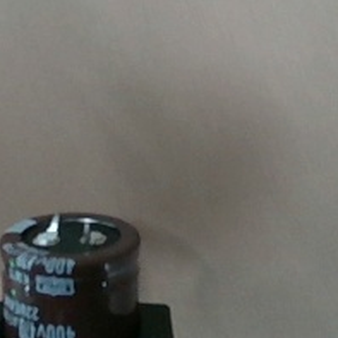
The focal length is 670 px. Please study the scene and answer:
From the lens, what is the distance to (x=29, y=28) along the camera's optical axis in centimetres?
16.9

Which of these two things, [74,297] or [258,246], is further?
[258,246]

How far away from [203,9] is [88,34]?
0.030 m

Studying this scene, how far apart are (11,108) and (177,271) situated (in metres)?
0.062

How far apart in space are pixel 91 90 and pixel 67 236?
0.145 ft

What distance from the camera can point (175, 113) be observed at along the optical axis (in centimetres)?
16.8

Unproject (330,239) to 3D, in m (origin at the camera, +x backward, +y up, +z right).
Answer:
(-0.170, -0.017, 0.039)

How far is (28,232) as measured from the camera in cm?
14.5

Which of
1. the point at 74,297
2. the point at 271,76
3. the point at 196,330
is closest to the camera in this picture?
the point at 74,297

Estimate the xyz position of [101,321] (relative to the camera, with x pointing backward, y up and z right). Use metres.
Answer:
(-0.134, -0.030, -0.014)

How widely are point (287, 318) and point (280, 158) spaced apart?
42 millimetres

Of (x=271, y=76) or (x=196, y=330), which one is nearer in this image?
(x=271, y=76)

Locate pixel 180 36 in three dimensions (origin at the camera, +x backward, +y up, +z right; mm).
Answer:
(-163, 33, 3)

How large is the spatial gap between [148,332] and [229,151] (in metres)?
0.049

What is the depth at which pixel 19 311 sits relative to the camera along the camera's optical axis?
0.443ft

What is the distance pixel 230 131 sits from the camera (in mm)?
167

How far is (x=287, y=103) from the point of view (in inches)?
6.41

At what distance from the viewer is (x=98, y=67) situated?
16.9 cm

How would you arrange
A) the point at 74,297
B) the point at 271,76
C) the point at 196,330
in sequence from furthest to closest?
the point at 196,330 > the point at 271,76 > the point at 74,297

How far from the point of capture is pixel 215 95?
0.165 metres

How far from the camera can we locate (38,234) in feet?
0.472

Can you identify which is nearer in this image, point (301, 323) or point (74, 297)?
point (74, 297)
